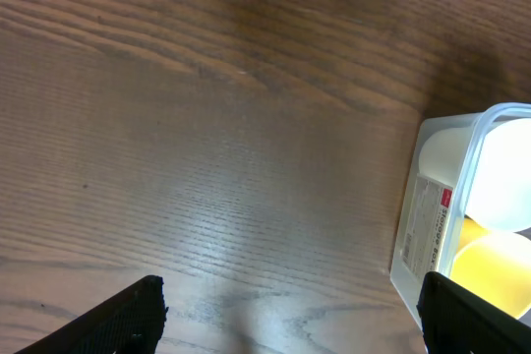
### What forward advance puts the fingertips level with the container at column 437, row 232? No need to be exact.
approx. 11cm

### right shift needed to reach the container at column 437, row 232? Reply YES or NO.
YES

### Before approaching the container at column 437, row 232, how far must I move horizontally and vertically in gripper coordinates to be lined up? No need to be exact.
11cm to the right and 6cm down

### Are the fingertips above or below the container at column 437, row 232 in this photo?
below

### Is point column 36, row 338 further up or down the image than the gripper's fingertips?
down

